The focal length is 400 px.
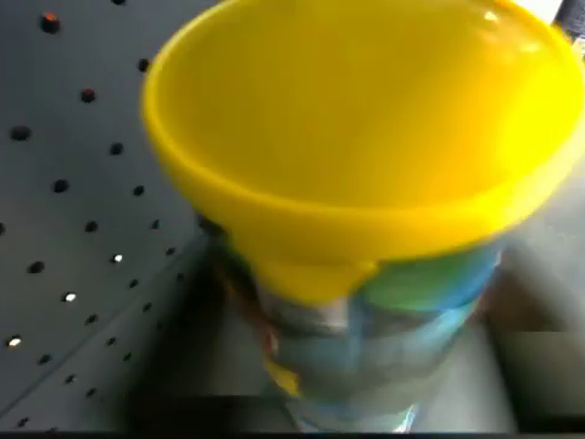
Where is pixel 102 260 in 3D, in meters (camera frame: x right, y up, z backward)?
(-0.091, -0.020, -0.199)

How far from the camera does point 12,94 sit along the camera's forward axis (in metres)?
0.139

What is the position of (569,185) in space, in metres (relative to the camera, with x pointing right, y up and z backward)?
(0.231, 0.028, -0.319)

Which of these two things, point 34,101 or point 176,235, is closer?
point 34,101

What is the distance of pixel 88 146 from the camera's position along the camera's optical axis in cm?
16.7

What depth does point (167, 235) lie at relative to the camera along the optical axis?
0.729 ft

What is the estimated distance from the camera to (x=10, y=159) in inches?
5.87

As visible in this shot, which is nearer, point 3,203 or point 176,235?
point 3,203

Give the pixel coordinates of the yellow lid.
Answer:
[367,134]

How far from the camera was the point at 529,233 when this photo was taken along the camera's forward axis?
0.949ft

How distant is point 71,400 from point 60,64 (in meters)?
0.181

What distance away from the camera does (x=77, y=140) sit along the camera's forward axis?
0.533ft

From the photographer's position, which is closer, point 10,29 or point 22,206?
point 10,29

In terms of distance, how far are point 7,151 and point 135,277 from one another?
0.305 feet

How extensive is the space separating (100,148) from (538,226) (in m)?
0.296

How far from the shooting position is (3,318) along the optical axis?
176 millimetres

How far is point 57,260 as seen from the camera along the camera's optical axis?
18.1 centimetres

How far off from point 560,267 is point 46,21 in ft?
1.033
